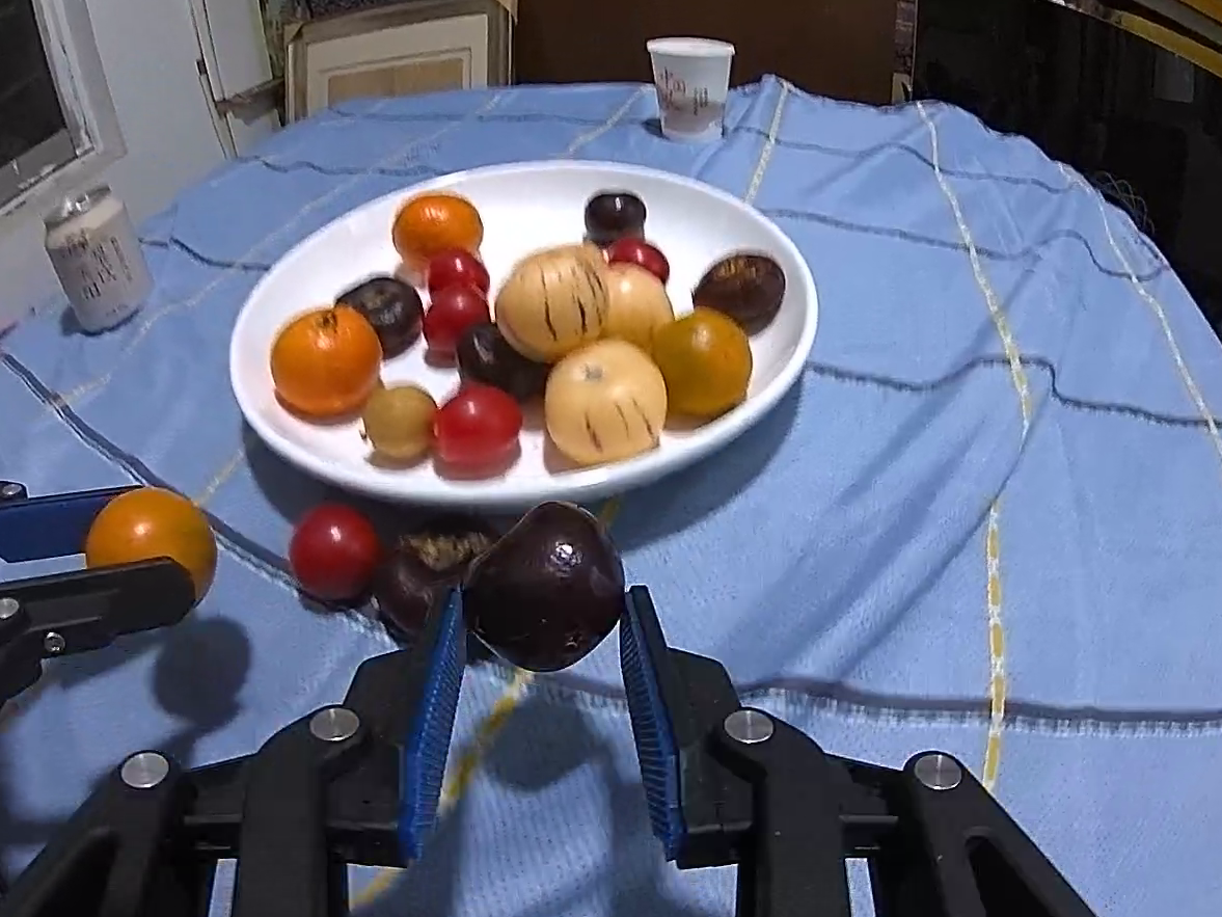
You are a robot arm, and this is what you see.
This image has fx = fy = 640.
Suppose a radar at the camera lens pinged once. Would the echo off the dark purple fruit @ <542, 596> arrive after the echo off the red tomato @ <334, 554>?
no
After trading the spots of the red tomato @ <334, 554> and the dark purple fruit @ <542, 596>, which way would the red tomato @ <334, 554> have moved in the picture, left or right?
right
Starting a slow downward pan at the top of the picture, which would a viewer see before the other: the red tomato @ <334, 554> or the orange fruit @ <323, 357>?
the orange fruit
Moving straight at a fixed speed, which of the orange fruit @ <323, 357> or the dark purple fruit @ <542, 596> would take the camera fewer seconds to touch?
the dark purple fruit
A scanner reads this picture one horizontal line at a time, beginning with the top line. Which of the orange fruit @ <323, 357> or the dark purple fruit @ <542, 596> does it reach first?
the orange fruit
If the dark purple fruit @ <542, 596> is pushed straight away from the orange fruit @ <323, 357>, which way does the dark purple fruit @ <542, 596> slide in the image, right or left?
right
